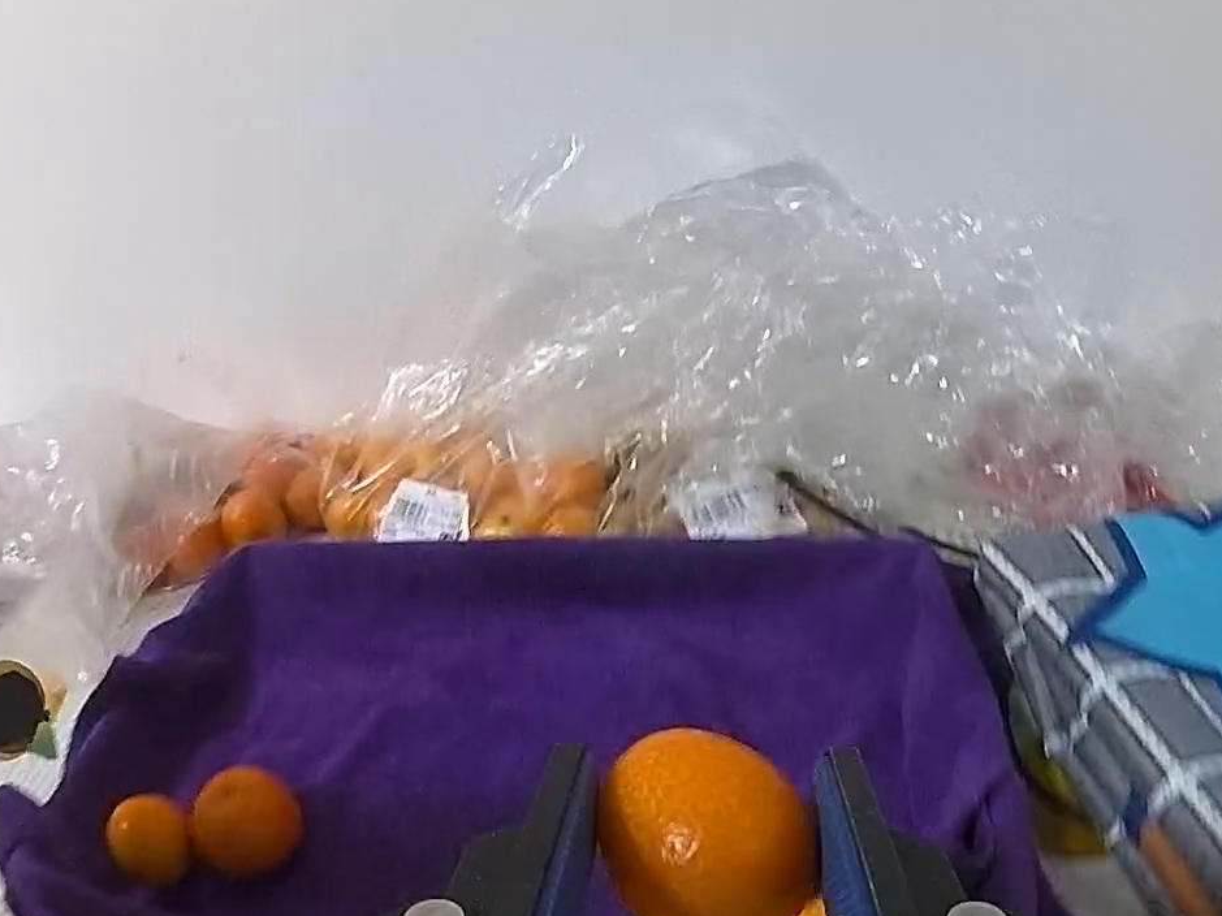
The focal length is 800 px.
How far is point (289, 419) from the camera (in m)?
0.483
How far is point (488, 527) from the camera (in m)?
0.371
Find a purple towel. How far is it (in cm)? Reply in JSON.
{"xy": [404, 682], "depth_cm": 31.8}
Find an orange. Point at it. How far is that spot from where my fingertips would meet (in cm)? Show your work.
Where the fingertips would meet: at (712, 788), depth: about 12.9 cm
Orange: at (700, 829), depth: about 10.2 cm
Forward = object depth - fingertip depth = 10.2 - 12.9 = -2.7 cm
Right of the fingertips: about -0.2 cm
Down from the fingertips: about -0.2 cm
Straight-line distance = sqrt(forward^2 + right^2 + down^2) = sqrt((-2.7)^2 + (-0.2)^2 + (-0.2)^2) = 2.7 cm
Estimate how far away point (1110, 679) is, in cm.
22.5
